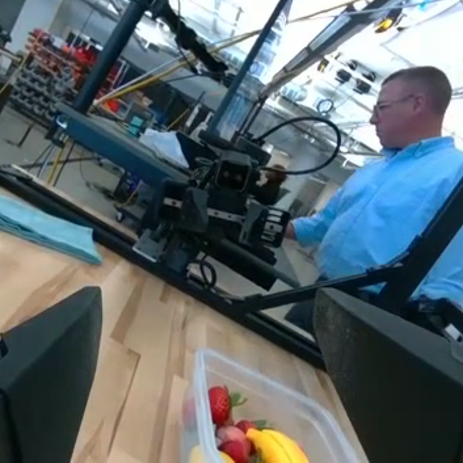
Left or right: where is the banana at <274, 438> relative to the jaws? My answer: right.
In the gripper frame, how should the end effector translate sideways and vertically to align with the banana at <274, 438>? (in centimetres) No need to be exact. You'd move 7 centimetres right and 22 centimetres down.
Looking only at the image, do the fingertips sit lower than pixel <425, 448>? No.
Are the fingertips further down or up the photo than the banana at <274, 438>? In the photo, the fingertips appear further up.
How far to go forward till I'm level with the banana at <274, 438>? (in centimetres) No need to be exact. 17 centimetres forward.
